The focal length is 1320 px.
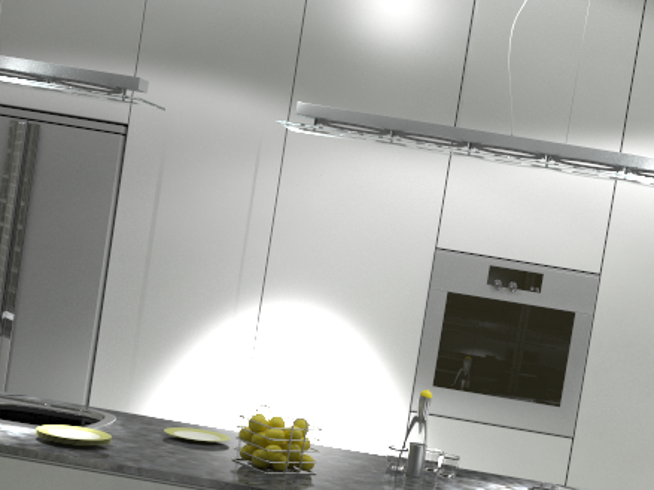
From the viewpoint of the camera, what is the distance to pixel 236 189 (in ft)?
18.7

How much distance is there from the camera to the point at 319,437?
18.5ft

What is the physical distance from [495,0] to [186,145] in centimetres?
143

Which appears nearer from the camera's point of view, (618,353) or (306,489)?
(306,489)

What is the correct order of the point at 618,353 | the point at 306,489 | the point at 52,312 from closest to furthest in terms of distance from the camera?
1. the point at 306,489
2. the point at 618,353
3. the point at 52,312

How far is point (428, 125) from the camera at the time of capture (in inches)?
170

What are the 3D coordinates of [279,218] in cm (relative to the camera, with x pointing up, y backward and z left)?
(11, -567, 20)

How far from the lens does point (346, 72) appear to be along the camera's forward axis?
5629 millimetres

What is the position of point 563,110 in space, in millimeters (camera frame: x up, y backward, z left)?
(560, -5478, -985)

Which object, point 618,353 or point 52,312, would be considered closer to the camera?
point 618,353

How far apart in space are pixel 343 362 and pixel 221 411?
1.86ft

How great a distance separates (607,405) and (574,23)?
1.60 metres

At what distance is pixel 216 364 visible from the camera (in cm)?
570

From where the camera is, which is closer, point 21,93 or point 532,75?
point 532,75

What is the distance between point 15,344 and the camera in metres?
5.80

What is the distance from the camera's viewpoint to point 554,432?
5.46 meters

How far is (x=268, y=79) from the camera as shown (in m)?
5.68

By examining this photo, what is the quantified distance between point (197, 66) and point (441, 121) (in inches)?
41.7

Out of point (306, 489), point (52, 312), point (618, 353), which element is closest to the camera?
point (306, 489)

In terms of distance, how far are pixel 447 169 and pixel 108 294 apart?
60.9 inches

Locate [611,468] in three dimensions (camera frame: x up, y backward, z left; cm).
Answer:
(-94, -542, -119)

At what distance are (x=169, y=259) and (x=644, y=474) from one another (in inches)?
87.0

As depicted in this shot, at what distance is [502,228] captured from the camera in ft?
18.1
